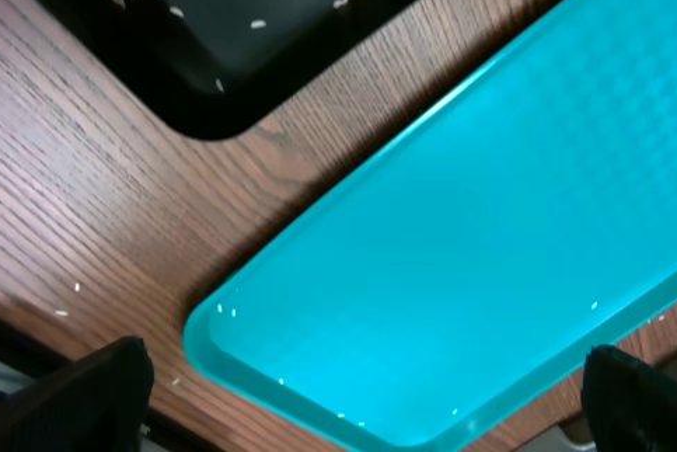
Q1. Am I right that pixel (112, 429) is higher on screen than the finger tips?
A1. No.

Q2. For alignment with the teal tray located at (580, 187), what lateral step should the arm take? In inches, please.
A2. 6 in to the right.

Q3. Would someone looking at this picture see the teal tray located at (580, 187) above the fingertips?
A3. Yes.

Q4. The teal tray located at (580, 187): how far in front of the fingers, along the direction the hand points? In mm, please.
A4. 221 mm along the approach axis.

